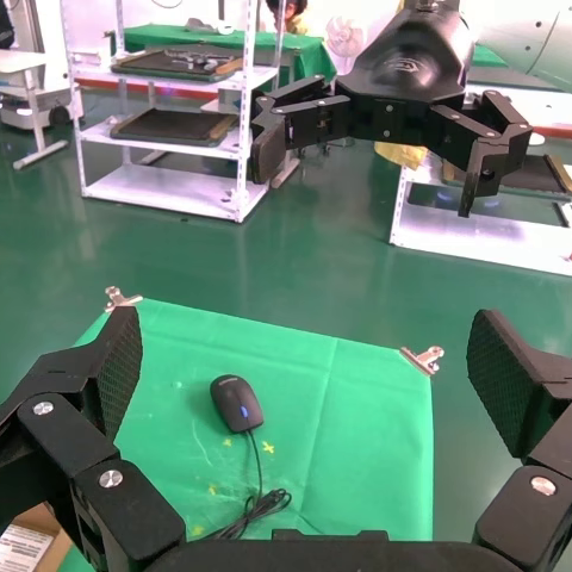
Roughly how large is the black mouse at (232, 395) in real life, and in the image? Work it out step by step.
Actual size ≈ 8.8 cm
Edges: (223, 376), (249, 429)
Size in the image = √((249 − 223)² + (429 − 376)²) = 59 px
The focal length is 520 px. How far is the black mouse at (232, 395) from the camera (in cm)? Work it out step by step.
Distance = focal length × actual size / size in the image = 520 × 8.8 / 59 = 77.6 cm
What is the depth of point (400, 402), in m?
0.797
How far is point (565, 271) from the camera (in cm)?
232.5
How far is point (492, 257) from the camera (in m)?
2.351
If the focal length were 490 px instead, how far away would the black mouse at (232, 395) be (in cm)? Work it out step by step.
Distance = focal length × actual size / size in the image = 490 × 8.8 / 59 = 73.1 cm
